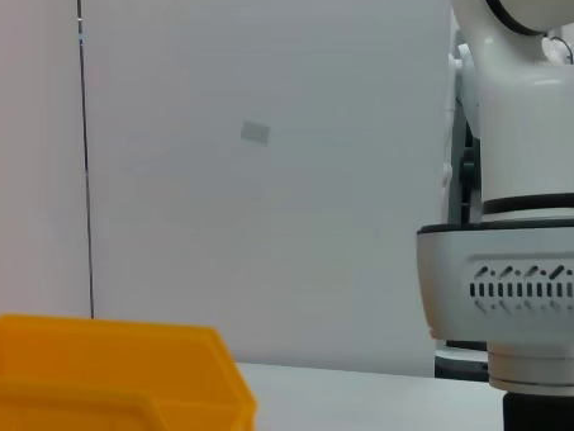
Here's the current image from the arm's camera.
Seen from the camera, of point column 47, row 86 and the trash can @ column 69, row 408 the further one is point column 47, row 86.
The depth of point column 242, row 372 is 0.839 meters.
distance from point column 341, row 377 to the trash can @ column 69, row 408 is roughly 0.404 meters
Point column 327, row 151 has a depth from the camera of 0.834 meters.
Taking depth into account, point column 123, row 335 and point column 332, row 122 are 0.351 meters apart.
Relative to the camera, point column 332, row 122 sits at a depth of 0.830 meters.
